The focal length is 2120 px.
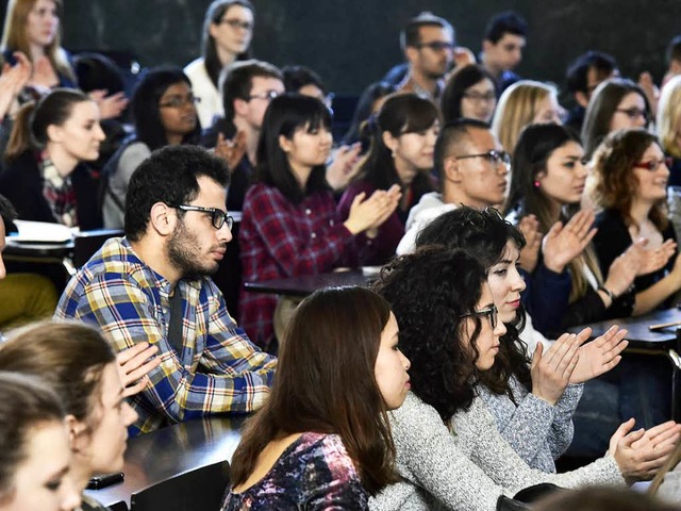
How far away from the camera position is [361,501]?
3.41 metres

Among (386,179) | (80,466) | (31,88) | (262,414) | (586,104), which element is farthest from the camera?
(586,104)

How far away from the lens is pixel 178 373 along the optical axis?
4823mm

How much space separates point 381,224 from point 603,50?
8.28m

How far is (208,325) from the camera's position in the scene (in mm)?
5265

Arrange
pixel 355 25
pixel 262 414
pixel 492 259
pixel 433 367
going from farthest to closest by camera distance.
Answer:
pixel 355 25 → pixel 492 259 → pixel 433 367 → pixel 262 414

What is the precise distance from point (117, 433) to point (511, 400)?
1.80m

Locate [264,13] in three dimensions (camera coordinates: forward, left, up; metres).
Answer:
(16.77, 0.60, 1.92)

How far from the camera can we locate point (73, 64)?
40.9 ft

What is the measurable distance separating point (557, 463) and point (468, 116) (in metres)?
5.01

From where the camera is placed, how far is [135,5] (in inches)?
650

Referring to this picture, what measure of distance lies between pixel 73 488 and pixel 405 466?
5.06 ft

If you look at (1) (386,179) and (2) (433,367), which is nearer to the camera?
(2) (433,367)

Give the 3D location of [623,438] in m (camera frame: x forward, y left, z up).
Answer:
(4.30, -0.57, -0.37)

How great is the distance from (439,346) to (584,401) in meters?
2.46

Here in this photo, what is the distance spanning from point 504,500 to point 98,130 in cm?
603

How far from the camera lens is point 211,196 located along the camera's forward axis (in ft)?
17.0

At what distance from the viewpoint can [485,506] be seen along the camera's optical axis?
156 inches

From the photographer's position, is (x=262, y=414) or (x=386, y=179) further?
(x=386, y=179)

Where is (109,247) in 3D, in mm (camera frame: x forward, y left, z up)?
(4977, 544, 19)

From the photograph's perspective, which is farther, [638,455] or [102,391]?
[638,455]

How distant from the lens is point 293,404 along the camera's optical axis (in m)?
3.61

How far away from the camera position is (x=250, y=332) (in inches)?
318
